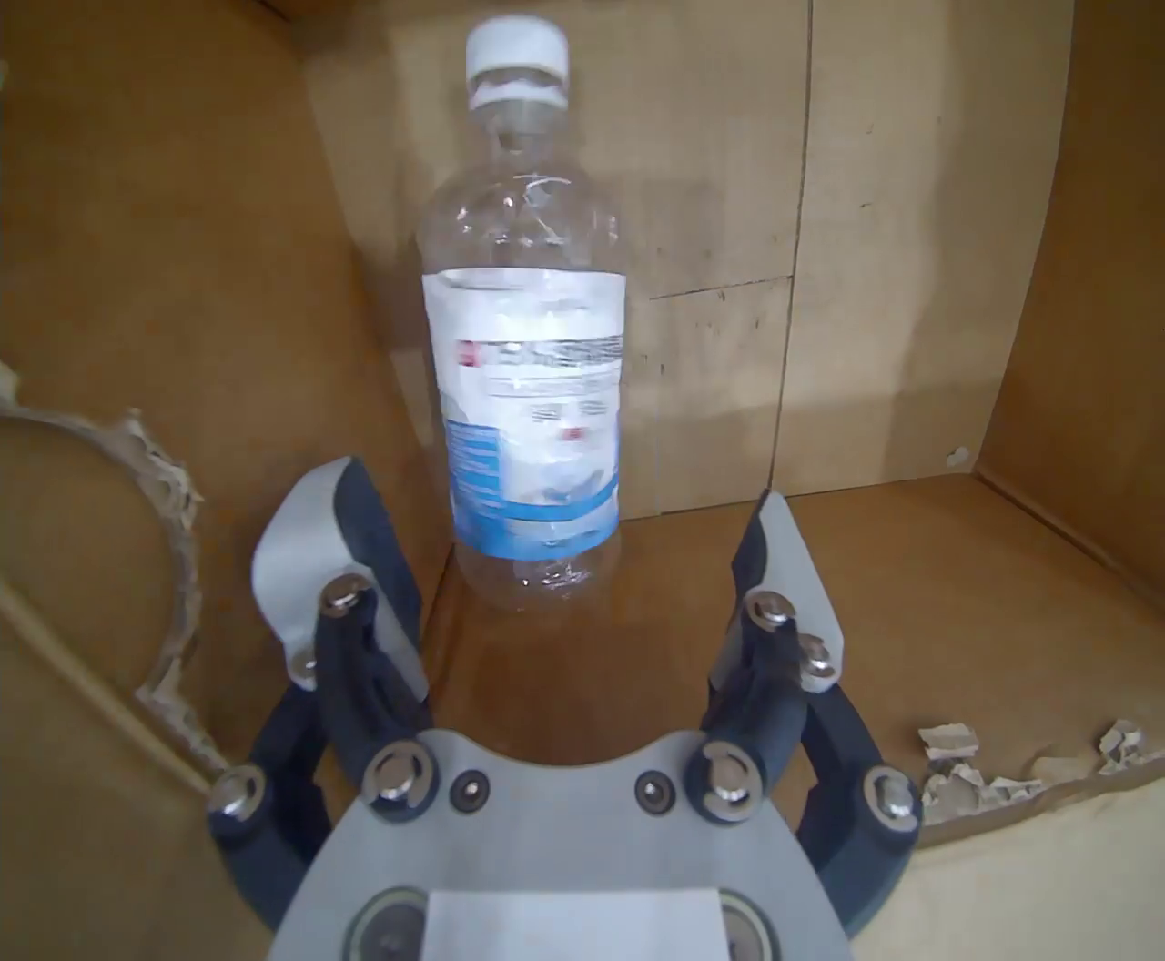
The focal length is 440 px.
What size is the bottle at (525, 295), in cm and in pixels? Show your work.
Actual size ≈ 18.3 cm
Edge pixels: (492, 19), (562, 597)
Size in the image = sqrt((562 - 492)^2 + (597 - 19)^2) = 582 px
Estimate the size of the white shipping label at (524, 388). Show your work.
Actual size ≈ 9.5 cm
Edge pixels: (524, 268), (524, 559)
Size in the image = 559 - 268 = 291 px
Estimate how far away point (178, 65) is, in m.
0.09
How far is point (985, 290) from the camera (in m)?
0.18
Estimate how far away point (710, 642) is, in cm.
16.2
